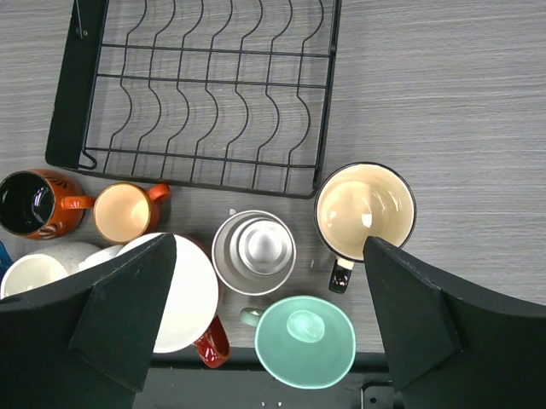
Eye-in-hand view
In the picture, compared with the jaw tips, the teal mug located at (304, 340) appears lower.
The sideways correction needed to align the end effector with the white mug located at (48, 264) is 21.9 cm to the left.
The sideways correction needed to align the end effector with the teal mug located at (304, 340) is 3.5 cm to the right.
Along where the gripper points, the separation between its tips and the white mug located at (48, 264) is 7.9 cm.
